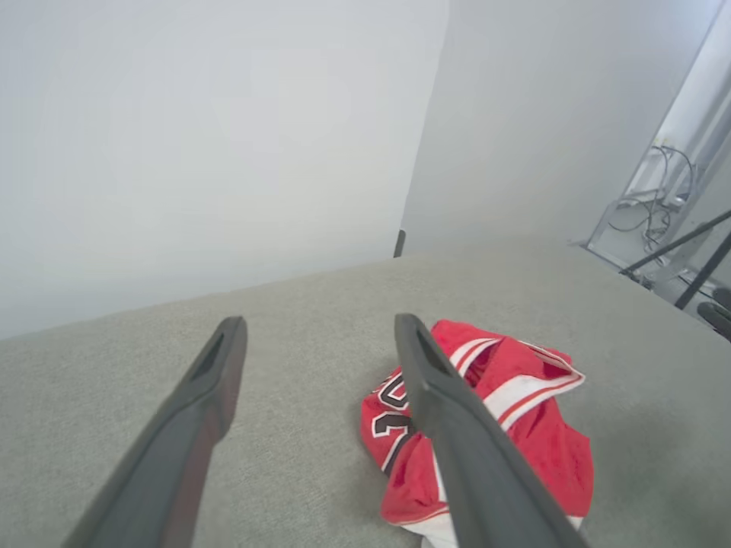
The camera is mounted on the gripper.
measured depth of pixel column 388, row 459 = 11.3 in.
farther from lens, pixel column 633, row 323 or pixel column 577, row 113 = Pixel column 577, row 113.
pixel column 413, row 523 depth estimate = 9.2 in.
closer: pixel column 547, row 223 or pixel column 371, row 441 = Pixel column 371, row 441.
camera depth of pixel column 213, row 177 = 21.0 in.
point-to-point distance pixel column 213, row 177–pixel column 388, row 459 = 17.6 in.
